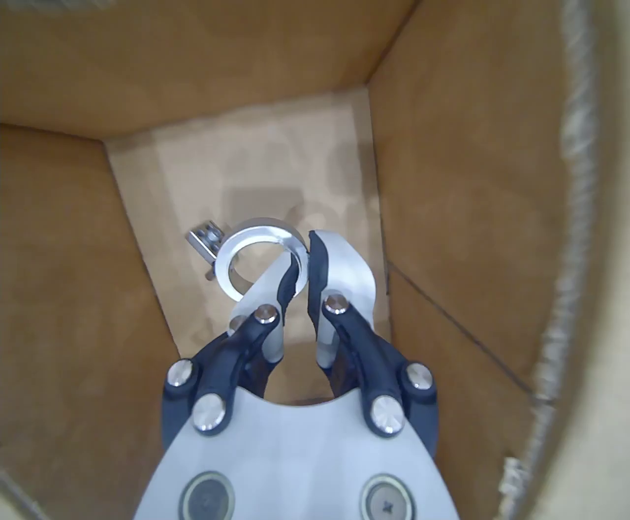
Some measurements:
Prompt: Is it more than 0.38 meters from the camera to the box floor at column 245, row 146? Answer yes or no.
Response: no

Prompt: How far is the box walls at column 467, row 196 from me, looking through this camera (m)? Answer in a sentence.
Response: The box walls at column 467, row 196 is at a depth of 0.088 meters.

Prompt: the depth at the point at column 419, row 355 (m)? Answer in a sentence.
Response: In camera coordinates, the point at column 419, row 355 has a depth of 0.170 meters.

Prompt: What's the distance from my viewpoint to the point at column 417, row 151 (m)? Answer in a sentence.
Response: Seen from the camera, the point at column 417, row 151 lies at a depth of 0.121 meters.

Prompt: How far is the point at column 119, row 100 from me, looking through this camera (m)? Answer in a sentence.
Response: From the lens, the point at column 119, row 100 is about 0.126 meters away.

Prompt: How far away does the point at column 101, row 73 sit from the point where this was shot (m)? Answer in a sentence.
Response: Along the camera's viewing axis, the point at column 101, row 73 is 0.097 meters out.

Prompt: Calculate the distance from the box floor at column 245, row 146 to the box walls at column 467, row 196. I need it in m. Answer in a sentence.
Response: The estimated distance from the box walls at column 467, row 196 to the box floor at column 245, row 146 is 0.160 meters.

